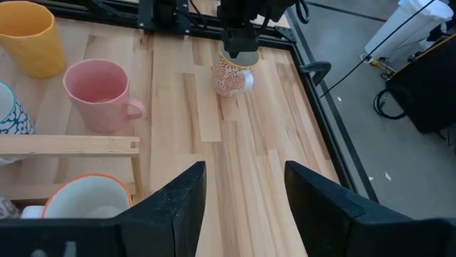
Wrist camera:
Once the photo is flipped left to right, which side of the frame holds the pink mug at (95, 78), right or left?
right
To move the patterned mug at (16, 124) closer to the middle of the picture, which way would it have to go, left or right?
right
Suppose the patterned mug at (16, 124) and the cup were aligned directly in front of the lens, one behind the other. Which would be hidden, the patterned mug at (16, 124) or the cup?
the cup
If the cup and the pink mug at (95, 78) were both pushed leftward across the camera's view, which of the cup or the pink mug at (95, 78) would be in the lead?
the pink mug
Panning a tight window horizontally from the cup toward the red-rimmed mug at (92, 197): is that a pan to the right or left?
left
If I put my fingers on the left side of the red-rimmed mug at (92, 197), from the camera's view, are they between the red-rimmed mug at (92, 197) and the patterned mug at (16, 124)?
yes
